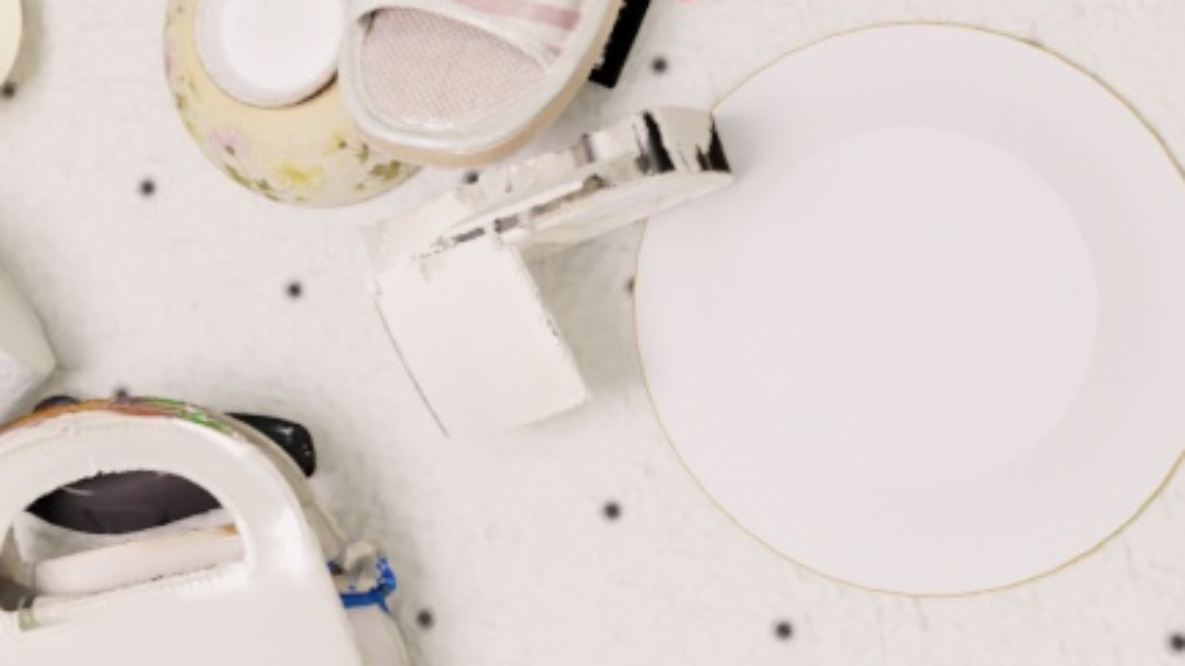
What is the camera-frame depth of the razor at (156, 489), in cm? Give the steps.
Edges: (45, 523), (308, 428)
Physical span across the view ≈ 12.0 cm
Apparent span = √((308 - 45)² + (523 - 428)²) = 280 px
Focal length ≈ 2520 px
Depth = focal length · physical span / apparent span = 2520 · 12.0 / 280 = 108.0 cm
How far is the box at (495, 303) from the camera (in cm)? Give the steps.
Edges: (377, 310), (730, 168)
Physical span across the view ≈ 14.7 cm
Apparent span = √((730 - 377)² + (310 - 168)²) = 380 px
Depth = focal length · physical span / apparent span = 2520 · 14.7 / 380 = 97.5 cm
